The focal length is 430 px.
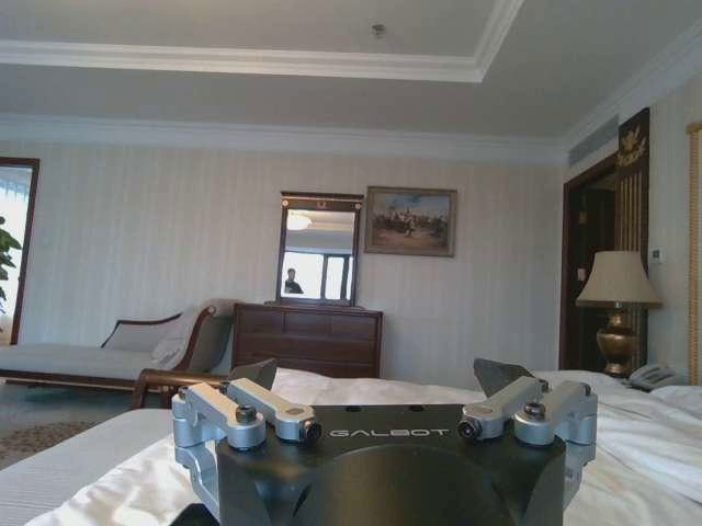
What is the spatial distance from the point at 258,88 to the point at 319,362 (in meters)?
2.118

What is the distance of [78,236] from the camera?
12.858ft

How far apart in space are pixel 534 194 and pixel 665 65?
143.8 cm

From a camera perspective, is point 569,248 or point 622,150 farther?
point 569,248

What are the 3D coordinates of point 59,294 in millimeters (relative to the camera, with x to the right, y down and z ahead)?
(-2647, 234, 3880)

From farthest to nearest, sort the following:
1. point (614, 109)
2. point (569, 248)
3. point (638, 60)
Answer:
point (569, 248) → point (614, 109) → point (638, 60)

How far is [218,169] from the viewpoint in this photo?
12.908 ft

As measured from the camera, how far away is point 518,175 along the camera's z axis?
3.846 m

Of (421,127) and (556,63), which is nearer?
(556,63)

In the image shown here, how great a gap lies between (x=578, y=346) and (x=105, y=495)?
3647mm

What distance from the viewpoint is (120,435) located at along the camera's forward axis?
1446 millimetres

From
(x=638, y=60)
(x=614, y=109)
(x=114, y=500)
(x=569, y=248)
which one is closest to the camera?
(x=114, y=500)

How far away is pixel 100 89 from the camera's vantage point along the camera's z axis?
3.369 m

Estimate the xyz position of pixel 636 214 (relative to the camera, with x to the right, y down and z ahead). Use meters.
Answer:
(1.787, -0.341, 2.688)

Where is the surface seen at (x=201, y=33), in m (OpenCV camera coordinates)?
(-0.977, -1.525, 2.776)

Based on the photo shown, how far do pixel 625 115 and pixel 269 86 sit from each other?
249.7 centimetres

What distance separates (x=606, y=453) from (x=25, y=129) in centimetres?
504.8

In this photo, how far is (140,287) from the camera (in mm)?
3867

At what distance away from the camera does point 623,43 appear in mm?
2443

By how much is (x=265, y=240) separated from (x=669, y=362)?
3.037 m

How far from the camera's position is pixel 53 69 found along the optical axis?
3101 millimetres

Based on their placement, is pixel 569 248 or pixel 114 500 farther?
pixel 569 248

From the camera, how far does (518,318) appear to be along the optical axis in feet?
12.299
